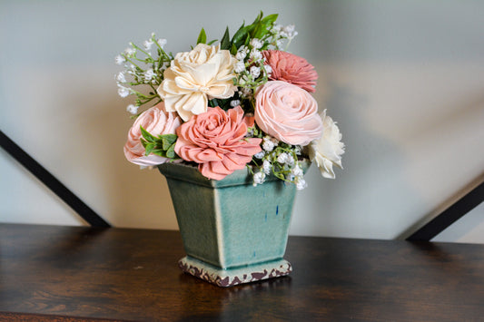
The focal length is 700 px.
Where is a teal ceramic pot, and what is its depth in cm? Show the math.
Location: (231, 223)
Endpoints: (158, 167), (291, 268)
Apparent size = sqrt((291 - 158)^2 + (268 - 167)^2) = 167 px
Physical size: about 15.6 cm
Distance from the camera = focal length * physical size / apparent size = 700 * 15.6 / 167 = 65.4 cm
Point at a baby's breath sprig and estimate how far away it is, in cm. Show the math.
Location: (143, 72)
Endpoints: (130, 112), (153, 34)
Apparent size = sqrt((153 - 130)^2 + (112 - 34)^2) = 81 px
Physical size: about 7.7 cm
Distance from the camera = focal length * physical size / apparent size = 700 * 7.7 / 81 = 66.5 cm
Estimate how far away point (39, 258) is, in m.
0.735
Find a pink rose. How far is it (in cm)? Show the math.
Location: (216, 141)
Endpoints: (177, 140), (260, 146)
Apparent size = sqrt((260 - 177)^2 + (146 - 140)^2) = 83 px
Physical size: about 7.1 cm
Distance from the camera = focal length * physical size / apparent size = 700 * 7.1 / 83 = 59.9 cm
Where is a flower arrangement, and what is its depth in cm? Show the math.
Location: (228, 105)
Endpoints: (117, 85), (337, 127)
Apparent size = sqrt((337 - 117)^2 + (127 - 85)^2) = 224 px
Physical size: about 19.7 cm
Distance from the camera = focal length * physical size / apparent size = 700 * 19.7 / 224 = 61.6 cm
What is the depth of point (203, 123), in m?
0.600
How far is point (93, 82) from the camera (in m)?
0.843
